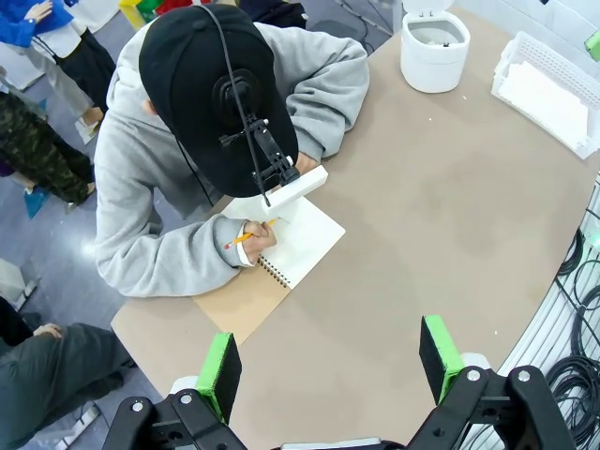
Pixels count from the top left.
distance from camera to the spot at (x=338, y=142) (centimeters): 62.3
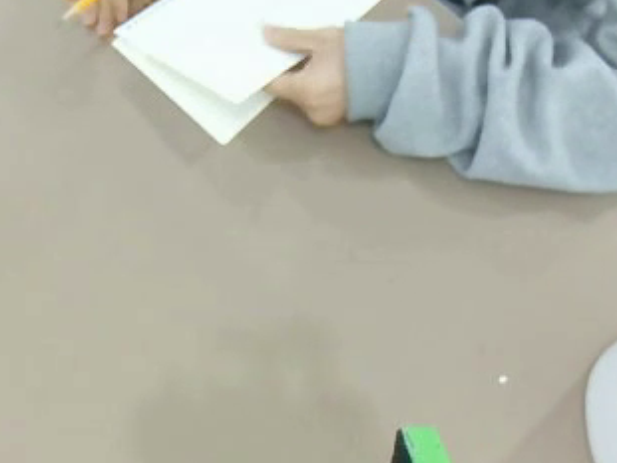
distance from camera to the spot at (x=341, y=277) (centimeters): 56.4
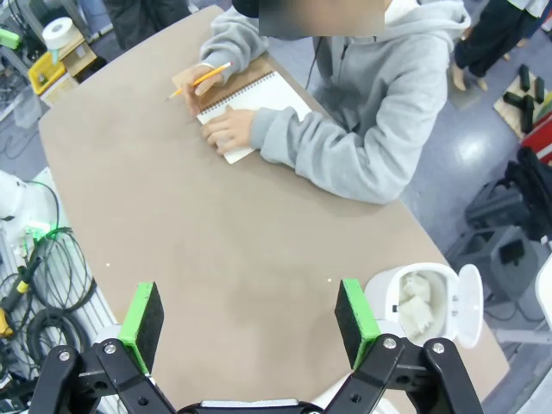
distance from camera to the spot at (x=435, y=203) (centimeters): 152.1
